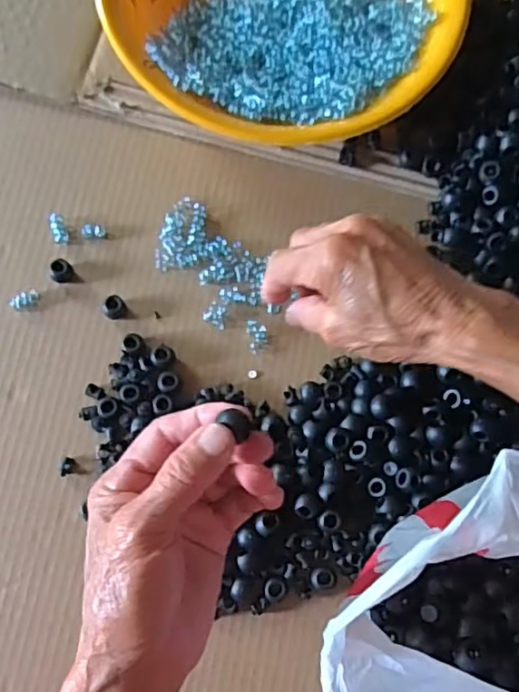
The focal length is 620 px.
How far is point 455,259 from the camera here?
0.438 m

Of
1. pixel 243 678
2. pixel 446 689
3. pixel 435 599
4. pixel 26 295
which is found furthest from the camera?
pixel 26 295

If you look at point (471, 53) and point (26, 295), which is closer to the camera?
point (26, 295)

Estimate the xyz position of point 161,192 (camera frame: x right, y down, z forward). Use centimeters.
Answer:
(-6.7, -10.2, 45.2)

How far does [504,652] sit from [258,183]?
0.333 meters

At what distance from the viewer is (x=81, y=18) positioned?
1.589ft

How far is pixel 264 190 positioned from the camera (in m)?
0.456

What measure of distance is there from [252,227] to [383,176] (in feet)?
0.328

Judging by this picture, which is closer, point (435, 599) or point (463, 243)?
point (435, 599)

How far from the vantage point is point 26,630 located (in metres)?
0.350

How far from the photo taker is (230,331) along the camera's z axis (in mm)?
421

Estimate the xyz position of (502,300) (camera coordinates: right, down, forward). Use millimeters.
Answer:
(120, -20, 316)

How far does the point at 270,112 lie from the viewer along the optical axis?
43.2cm

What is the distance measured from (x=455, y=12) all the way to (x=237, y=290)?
0.236 meters

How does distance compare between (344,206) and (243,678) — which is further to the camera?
(344,206)

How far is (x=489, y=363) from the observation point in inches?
11.61

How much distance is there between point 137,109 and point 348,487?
0.302 metres

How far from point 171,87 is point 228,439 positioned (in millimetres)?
270

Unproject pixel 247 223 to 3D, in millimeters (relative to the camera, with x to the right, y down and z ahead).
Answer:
(-9, -80, 447)

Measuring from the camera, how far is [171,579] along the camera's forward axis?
0.811 ft

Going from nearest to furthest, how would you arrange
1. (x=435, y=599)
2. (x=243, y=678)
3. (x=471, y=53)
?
(x=435, y=599) → (x=243, y=678) → (x=471, y=53)

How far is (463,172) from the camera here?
1.461 feet

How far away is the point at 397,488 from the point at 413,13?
32.6cm
